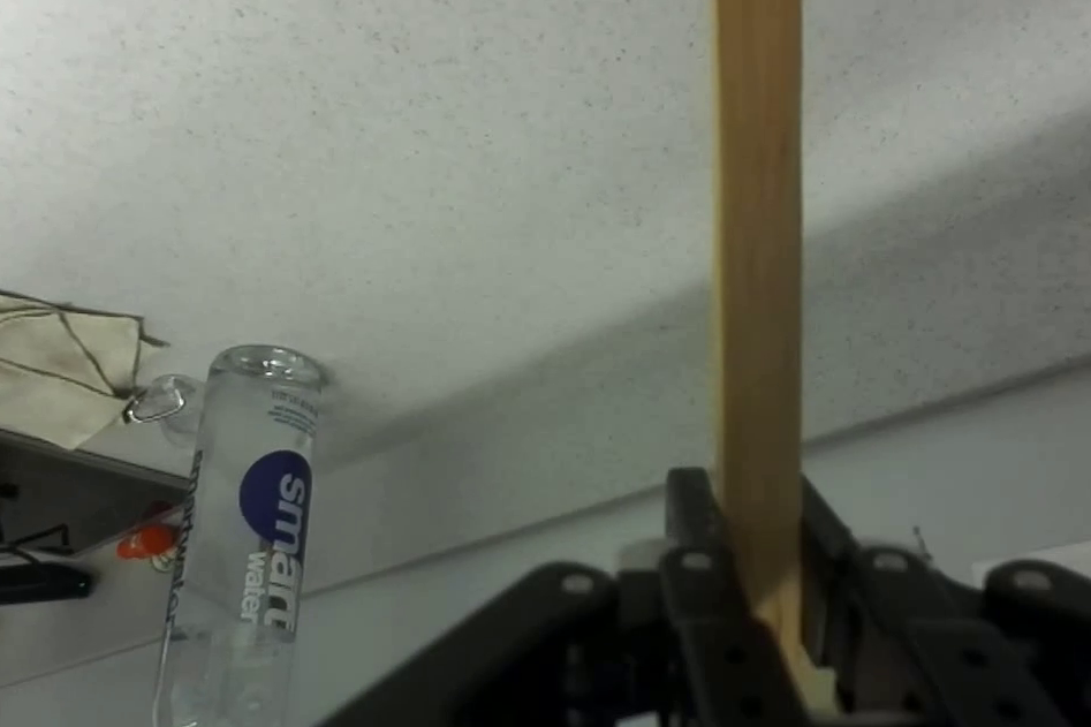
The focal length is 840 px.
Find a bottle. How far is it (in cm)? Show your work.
Location: (245, 516)
Edge pixels: (172, 578), (297, 596)
Span in the image = √((297 − 172)² + (596 − 578)²) = 126 px
True span ≈ 7.0 cm
Distance = focal length × true span ÷ span in the image = 840 × 7.0 ÷ 126 = 46.7 cm
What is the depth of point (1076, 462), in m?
0.385
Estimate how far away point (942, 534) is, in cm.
40.8
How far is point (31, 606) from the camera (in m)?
1.095
